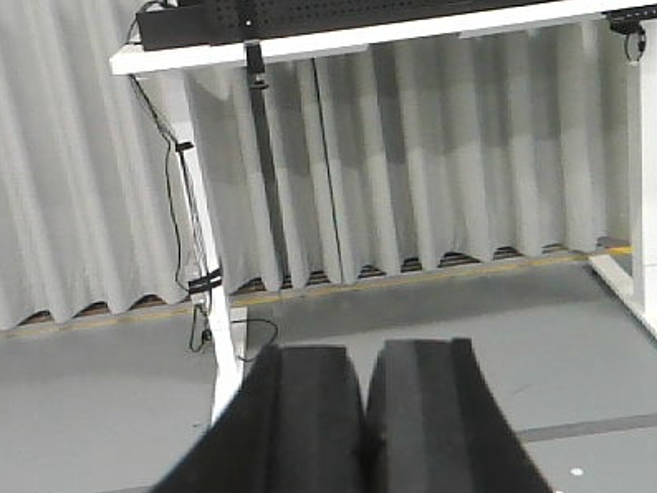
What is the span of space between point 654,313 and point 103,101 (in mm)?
1539

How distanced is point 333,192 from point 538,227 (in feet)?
2.038

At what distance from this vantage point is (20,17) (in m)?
2.158

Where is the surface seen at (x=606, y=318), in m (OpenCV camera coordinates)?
(0.704, 0.183, 2.060)

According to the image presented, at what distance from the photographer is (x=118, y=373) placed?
211.8 cm

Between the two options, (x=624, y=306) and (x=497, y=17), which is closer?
(x=497, y=17)

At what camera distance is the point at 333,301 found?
7.706 feet

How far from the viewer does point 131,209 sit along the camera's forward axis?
7.687 ft

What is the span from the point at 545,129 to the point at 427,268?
1.724ft

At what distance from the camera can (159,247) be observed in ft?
7.702

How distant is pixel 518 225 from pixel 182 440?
1146mm

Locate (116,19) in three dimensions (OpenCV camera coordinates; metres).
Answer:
(-0.557, -0.600, 2.148)

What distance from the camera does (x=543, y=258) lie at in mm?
2398

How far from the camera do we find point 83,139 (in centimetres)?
222.7

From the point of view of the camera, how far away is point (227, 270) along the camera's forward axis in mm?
2392

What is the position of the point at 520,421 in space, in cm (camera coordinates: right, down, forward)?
(39.5, 35.9, 169.6)

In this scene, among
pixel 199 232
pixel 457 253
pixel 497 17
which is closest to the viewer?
pixel 497 17

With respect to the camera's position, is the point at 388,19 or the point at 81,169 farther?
the point at 81,169

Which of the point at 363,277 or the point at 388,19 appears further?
the point at 363,277

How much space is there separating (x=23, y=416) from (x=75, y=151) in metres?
0.693

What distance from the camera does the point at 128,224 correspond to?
237.3cm

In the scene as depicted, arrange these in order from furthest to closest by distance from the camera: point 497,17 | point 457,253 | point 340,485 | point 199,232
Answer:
point 457,253 → point 199,232 → point 497,17 → point 340,485

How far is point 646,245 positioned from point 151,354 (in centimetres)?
127.6
